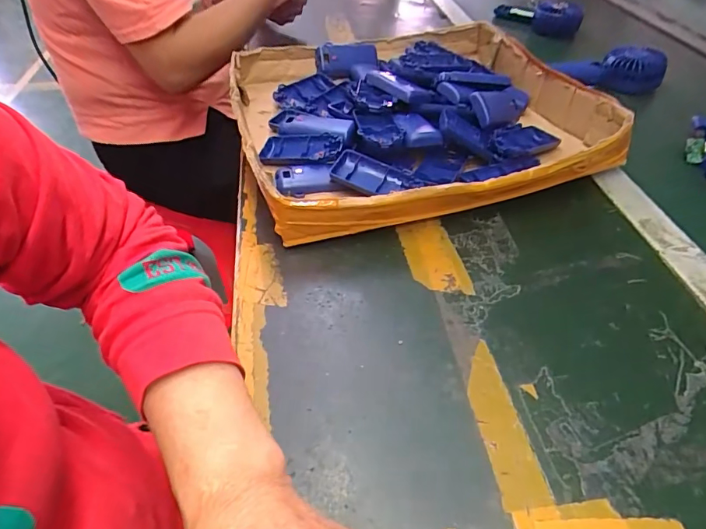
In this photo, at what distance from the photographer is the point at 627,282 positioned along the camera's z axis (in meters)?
0.409

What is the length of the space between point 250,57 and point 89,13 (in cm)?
24.3

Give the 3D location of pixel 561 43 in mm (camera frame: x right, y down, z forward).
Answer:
(376, -398, 824)

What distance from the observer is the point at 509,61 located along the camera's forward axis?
0.673m

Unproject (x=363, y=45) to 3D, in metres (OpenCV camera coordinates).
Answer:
(0.015, -0.311, 0.649)

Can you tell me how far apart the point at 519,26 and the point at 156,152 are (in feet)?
2.200

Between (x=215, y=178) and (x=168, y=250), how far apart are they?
524 millimetres

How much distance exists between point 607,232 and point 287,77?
1.502 ft

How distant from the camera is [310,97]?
594mm

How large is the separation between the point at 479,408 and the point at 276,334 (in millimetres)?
165

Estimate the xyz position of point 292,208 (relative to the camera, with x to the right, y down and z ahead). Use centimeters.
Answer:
(-5.3, -4.9, 40.0)

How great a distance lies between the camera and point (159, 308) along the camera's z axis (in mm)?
266

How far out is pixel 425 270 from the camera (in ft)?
1.371

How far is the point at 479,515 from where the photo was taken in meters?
0.279

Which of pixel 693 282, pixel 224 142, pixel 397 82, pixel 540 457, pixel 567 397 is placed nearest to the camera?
pixel 540 457

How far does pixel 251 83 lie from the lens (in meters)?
0.621

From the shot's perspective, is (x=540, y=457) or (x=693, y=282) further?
(x=693, y=282)

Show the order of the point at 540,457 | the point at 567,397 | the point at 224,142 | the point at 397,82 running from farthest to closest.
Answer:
the point at 224,142
the point at 397,82
the point at 567,397
the point at 540,457

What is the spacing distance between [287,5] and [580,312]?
639 millimetres

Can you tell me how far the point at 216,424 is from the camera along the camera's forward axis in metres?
0.235

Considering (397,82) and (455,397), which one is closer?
(455,397)

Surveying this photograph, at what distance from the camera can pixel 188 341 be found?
25.6 centimetres
